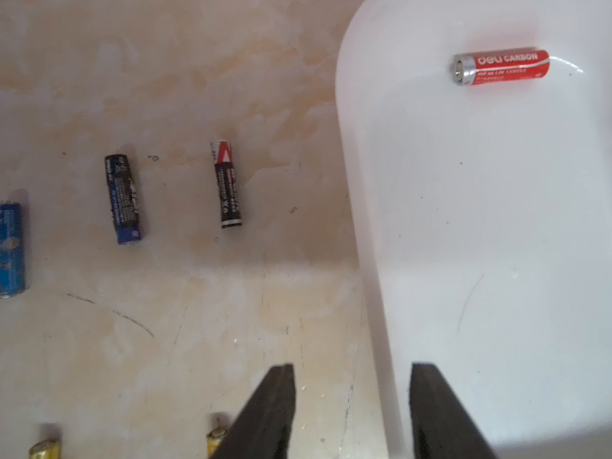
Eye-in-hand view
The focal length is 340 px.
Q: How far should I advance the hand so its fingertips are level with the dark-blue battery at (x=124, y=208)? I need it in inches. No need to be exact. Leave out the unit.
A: 3
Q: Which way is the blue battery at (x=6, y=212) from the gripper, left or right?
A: left
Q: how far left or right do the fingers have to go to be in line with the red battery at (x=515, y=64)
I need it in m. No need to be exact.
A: right by 0.09
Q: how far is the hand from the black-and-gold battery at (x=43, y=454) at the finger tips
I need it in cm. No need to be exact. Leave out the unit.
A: 17
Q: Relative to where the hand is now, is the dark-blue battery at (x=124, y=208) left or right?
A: left
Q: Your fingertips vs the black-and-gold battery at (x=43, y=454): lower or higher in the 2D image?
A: higher
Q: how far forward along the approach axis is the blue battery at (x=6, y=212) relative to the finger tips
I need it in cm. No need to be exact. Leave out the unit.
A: 8
